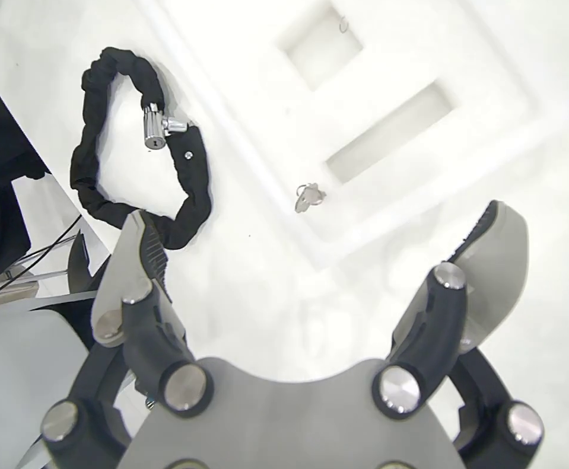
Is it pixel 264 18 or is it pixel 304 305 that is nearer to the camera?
pixel 264 18

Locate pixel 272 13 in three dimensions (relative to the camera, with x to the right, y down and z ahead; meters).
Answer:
(-0.012, -0.166, 0.191)

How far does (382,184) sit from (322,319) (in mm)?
159

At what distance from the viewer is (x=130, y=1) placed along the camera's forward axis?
266 millimetres

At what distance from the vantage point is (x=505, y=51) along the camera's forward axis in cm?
14.5

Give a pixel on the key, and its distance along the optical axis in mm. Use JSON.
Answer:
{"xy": [308, 197], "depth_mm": 214}

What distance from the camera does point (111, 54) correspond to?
268mm

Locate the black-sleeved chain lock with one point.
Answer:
(82,158)

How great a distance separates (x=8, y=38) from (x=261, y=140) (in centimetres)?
44.5

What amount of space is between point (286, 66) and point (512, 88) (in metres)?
0.15

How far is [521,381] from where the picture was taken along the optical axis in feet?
0.78

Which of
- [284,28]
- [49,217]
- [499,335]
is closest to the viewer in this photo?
[284,28]

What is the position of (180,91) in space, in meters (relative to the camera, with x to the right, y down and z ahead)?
(-0.111, -0.145, 0.277)

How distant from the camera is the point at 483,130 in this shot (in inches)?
6.51

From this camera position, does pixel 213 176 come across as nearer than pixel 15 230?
Yes

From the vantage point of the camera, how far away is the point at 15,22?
0.34m

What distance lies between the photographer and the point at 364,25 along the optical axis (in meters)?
0.17

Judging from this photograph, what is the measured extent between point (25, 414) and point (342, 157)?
48.1 cm

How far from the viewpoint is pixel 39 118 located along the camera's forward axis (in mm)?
373
